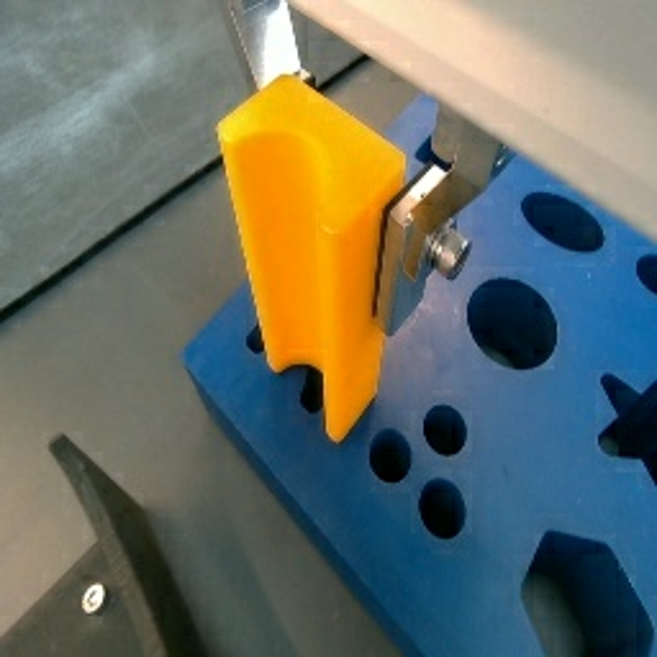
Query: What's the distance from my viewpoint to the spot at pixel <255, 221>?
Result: 0.14 m
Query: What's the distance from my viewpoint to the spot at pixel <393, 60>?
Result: 0.08 m
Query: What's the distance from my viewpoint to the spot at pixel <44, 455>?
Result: 0.24 m
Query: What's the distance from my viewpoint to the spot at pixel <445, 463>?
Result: 0.17 m
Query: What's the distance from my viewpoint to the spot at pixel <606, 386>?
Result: 0.19 m
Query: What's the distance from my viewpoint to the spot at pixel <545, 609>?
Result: 0.18 m
